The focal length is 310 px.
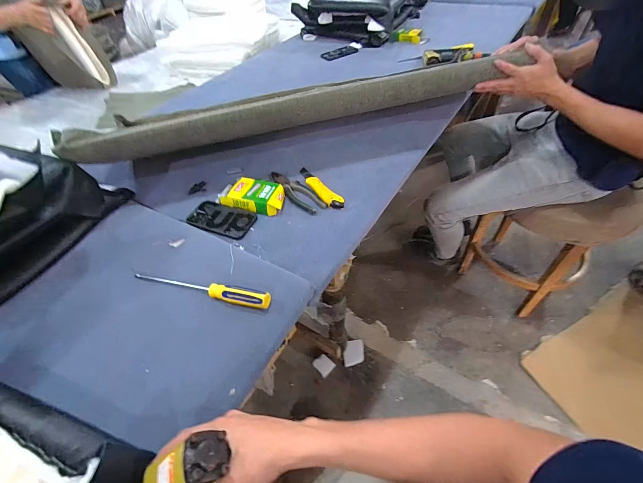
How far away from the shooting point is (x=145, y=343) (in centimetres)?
50.0

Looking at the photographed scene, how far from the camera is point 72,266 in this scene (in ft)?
2.11

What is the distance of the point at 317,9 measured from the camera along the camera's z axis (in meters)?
1.43

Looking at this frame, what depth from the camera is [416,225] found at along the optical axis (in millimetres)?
1646

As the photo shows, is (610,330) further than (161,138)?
Yes

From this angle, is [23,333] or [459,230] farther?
[459,230]

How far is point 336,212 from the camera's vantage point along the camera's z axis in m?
0.70

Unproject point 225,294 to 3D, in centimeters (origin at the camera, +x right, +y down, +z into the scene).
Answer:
(-16.6, 9.2, 52.9)

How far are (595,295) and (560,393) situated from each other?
45.9 centimetres

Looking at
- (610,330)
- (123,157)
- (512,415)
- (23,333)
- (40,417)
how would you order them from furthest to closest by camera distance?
(610,330) > (512,415) > (123,157) > (23,333) > (40,417)

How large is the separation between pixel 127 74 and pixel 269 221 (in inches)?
68.79

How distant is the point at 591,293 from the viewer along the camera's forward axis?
4.213ft

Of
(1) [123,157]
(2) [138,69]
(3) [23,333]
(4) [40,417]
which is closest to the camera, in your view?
(4) [40,417]

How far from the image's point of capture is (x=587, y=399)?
1.10m

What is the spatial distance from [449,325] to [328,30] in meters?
1.48

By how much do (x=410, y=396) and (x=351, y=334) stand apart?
30.9 centimetres

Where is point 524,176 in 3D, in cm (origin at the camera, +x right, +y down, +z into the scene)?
(57.4, -18.2, 86.1)

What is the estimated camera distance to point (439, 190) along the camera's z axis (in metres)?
1.04

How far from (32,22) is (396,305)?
7.131 feet

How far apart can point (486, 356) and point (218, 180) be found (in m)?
1.15

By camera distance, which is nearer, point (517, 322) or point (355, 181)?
point (355, 181)

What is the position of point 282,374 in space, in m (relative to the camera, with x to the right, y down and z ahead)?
(-0.150, 0.510, 1.171)

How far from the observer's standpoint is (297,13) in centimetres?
145.8
